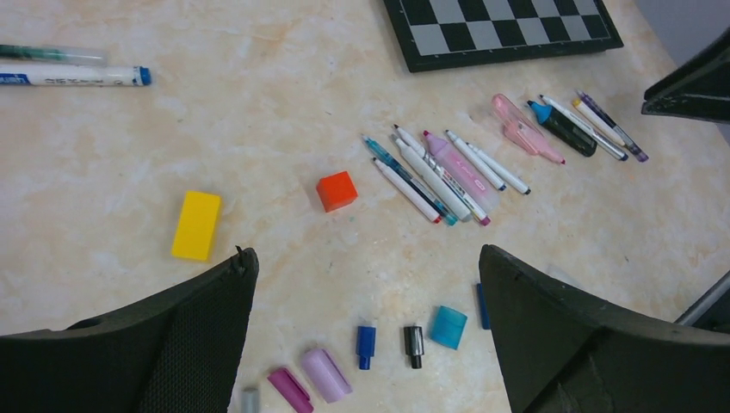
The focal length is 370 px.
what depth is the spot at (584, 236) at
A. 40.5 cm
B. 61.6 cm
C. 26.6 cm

A.

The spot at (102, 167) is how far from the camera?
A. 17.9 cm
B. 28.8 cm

B.

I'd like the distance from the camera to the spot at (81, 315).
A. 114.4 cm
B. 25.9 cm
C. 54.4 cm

B.

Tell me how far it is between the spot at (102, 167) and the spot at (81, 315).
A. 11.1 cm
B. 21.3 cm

A.

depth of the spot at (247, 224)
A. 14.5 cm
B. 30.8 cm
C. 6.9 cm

B.

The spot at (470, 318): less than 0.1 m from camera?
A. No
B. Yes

A.

